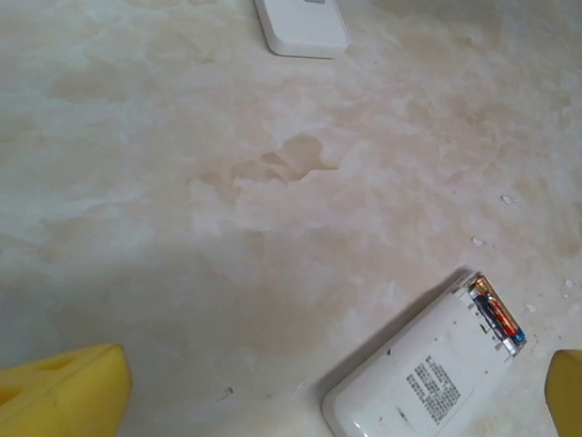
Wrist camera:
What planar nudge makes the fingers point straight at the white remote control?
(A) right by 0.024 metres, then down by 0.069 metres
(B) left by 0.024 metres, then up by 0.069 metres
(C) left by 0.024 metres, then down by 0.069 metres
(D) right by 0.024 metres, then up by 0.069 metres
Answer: B
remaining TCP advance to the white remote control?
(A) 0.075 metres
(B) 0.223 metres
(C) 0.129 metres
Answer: B
